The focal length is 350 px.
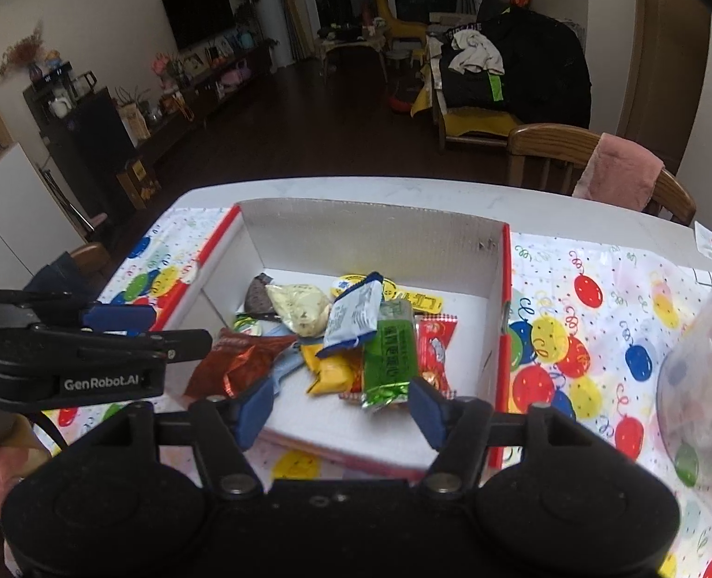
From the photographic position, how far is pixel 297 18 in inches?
134.82

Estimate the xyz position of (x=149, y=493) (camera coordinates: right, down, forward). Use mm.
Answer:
(-36, 36, 45)

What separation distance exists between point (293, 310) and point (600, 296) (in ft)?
1.16

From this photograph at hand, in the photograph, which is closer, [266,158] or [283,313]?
[283,313]

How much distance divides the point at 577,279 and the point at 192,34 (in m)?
3.89

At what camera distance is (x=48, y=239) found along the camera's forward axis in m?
1.39

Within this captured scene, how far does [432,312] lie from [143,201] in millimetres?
2325

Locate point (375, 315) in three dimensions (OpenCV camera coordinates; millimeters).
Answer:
(16, 23, 293)

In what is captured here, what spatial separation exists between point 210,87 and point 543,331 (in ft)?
11.44

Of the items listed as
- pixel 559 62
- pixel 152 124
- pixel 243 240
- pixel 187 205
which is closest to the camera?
pixel 243 240

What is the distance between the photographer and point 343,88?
9.343ft

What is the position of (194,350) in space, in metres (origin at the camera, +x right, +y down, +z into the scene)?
(-0.094, 0.035, 0.184)

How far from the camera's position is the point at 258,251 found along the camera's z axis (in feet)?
1.35

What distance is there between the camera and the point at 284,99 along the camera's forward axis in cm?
286.4

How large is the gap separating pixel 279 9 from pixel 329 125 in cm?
269.3

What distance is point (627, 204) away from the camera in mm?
549

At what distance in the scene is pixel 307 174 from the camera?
1.90 meters

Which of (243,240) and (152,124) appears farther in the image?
(152,124)

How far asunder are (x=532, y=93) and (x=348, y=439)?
1.79 metres

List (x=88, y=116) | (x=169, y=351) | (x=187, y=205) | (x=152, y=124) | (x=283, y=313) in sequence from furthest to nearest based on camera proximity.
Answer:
(x=152, y=124), (x=88, y=116), (x=187, y=205), (x=283, y=313), (x=169, y=351)

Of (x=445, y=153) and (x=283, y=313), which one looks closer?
(x=283, y=313)

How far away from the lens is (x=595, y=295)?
0.34 meters

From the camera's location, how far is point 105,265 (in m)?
0.57
